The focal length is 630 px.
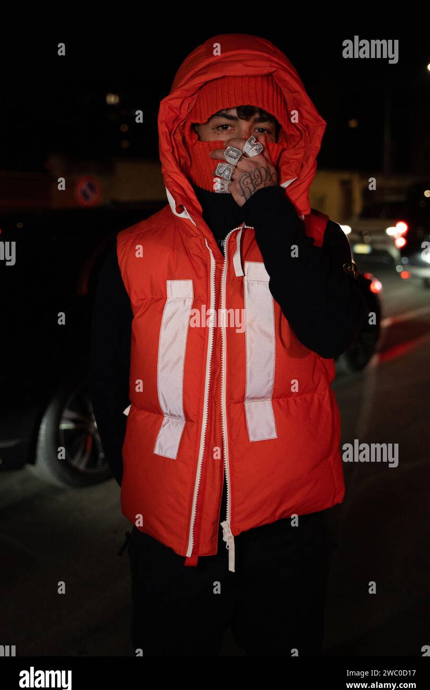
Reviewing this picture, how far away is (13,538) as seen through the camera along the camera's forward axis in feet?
11.7

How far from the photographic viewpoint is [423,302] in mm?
10843

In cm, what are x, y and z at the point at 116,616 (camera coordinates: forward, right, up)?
(290, -45, -124)

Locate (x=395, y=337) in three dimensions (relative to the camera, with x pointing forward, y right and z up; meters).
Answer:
(8.22, 2.35, 0.10)

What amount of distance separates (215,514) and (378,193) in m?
34.1

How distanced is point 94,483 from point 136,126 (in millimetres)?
28013

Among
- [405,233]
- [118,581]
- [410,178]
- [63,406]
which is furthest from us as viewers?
[410,178]

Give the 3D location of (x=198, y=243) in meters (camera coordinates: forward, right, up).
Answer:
(1.72, -0.05, 0.28)

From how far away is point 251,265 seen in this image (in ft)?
5.57

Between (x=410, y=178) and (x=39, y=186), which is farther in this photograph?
(x=410, y=178)

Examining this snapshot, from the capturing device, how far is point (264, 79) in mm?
1859

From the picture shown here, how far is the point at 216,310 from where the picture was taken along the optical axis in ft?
5.47

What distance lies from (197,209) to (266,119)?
35 centimetres

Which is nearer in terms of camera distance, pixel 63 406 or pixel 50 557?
pixel 50 557

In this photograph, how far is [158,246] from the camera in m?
1.77

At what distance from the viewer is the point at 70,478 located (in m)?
4.03

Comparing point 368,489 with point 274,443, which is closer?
point 274,443

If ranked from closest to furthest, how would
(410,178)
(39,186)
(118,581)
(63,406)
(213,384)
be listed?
1. (213,384)
2. (118,581)
3. (63,406)
4. (39,186)
5. (410,178)

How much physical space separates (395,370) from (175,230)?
17.3 ft

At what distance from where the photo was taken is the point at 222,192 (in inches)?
69.9

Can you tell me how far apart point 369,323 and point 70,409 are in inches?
135

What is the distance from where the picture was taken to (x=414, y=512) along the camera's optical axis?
148 inches

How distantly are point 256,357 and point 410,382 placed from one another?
491 cm
